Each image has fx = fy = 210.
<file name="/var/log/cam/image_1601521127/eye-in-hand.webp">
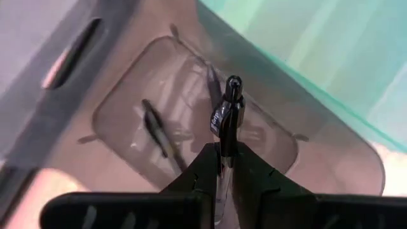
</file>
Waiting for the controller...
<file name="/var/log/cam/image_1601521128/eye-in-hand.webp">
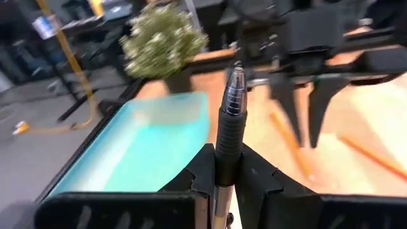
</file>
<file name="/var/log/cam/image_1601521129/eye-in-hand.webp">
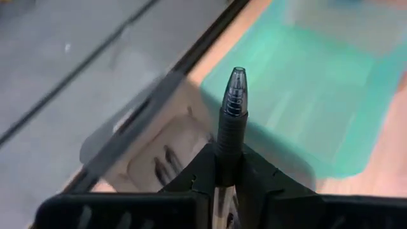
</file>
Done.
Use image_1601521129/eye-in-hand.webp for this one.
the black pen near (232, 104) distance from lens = 76 mm
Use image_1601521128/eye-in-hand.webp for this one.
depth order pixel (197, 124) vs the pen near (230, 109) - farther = pixel (197, 124)
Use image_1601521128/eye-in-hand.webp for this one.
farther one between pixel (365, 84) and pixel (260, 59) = pixel (260, 59)
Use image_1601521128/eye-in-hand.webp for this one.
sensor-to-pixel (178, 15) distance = 440 mm
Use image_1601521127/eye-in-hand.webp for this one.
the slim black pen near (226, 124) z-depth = 85 mm
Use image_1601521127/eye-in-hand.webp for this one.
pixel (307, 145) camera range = 189 mm
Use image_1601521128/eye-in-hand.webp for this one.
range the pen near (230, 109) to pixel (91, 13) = 2390 mm
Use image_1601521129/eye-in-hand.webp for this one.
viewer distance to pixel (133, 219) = 35 mm
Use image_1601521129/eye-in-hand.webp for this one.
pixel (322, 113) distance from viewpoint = 282 mm
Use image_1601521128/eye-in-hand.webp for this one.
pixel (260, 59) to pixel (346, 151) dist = 350 mm
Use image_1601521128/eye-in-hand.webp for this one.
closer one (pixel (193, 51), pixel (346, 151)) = pixel (346, 151)
